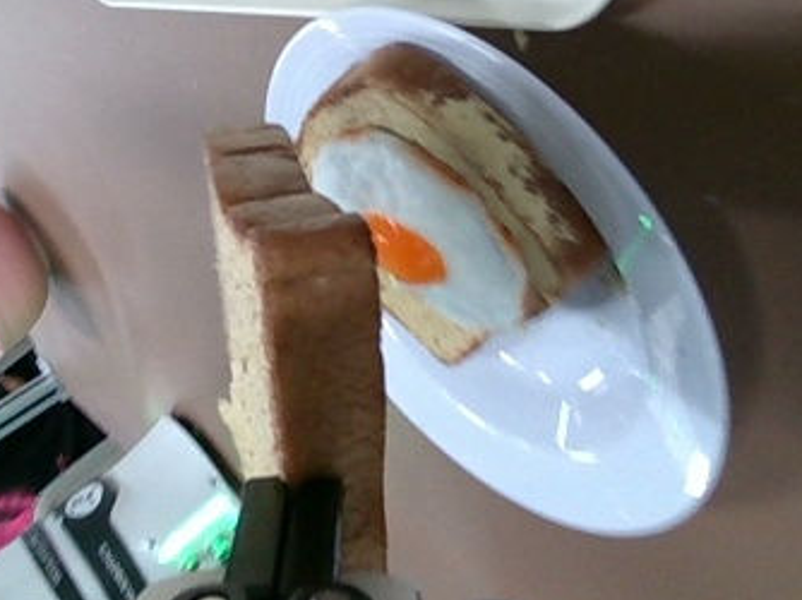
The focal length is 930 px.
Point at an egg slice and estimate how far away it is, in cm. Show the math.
Position in the image: (438, 243)
Edge pixels: (336, 140), (518, 322)
Apparent size = sqrt((518 - 336)**2 + (322 - 140)**2) = 257 px
Actual size ~ 8.9 cm
Depth = focal length * actual size / apparent size = 930 * 8.9 / 257 = 32.2 cm
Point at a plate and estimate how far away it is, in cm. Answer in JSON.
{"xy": [587, 414], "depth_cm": 35.1}
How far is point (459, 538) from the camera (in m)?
0.553
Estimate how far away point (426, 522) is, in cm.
57.8
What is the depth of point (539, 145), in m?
0.277
